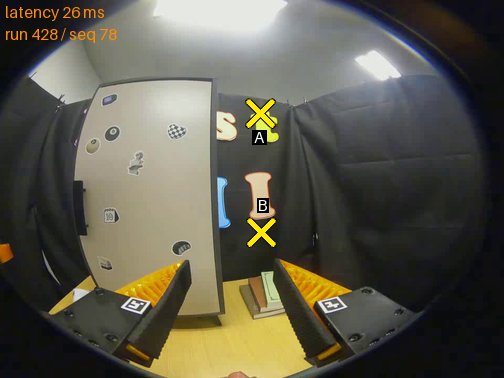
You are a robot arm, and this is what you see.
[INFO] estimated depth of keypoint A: 117.6 centimeters
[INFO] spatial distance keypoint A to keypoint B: 100.0 centimeters
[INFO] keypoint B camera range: 107.4 centimeters
